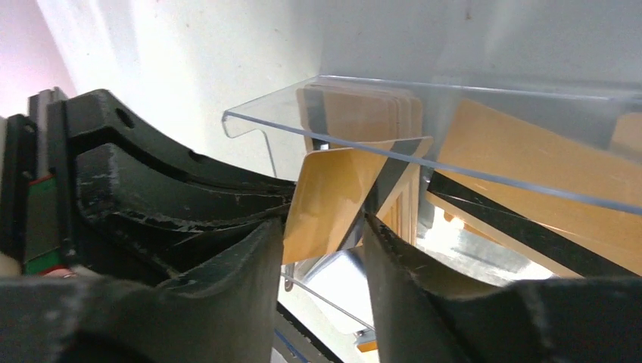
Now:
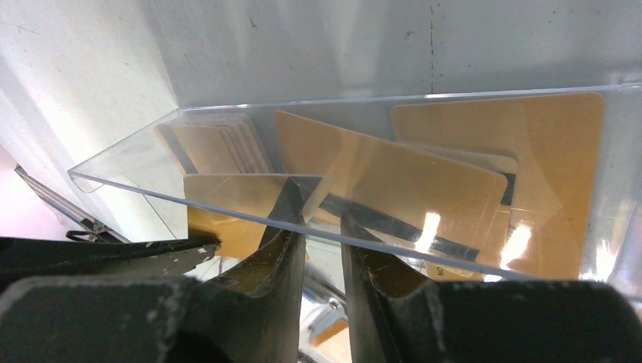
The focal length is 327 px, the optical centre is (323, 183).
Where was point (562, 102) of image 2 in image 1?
out of view
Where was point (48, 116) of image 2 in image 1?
[146, 67]
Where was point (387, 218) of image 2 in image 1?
[545, 237]
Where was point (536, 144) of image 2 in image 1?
out of view
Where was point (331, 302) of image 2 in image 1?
hidden
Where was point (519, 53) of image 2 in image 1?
out of view
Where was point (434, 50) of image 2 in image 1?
out of view
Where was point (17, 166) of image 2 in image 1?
hidden
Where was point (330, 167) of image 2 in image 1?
[495, 174]
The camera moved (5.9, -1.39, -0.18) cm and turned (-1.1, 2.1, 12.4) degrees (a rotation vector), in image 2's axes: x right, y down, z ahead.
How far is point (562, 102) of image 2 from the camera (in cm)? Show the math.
Same point in image 1: out of view, so can't triangulate
Depth by eye ~ 8.1 cm
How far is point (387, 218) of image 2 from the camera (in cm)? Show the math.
Same point in image 1: (545, 237)
Lens distortion: small
Without the rotation = (545, 237) rotated by (1.1, -2.1, -12.4) degrees = (533, 183)
Disparity in x = 533 - 387 = 146 px
Pixels from centre = 533 - 323 = 210 px
Depth = (focal length * move right - pixels from centre * move ahead) / disparity = (327 * 5.9 - 210 * (-0.18)) / 146 = (1929.3 - (-37.8)) / 146 = 1967.1 / 146 = 13.5 cm
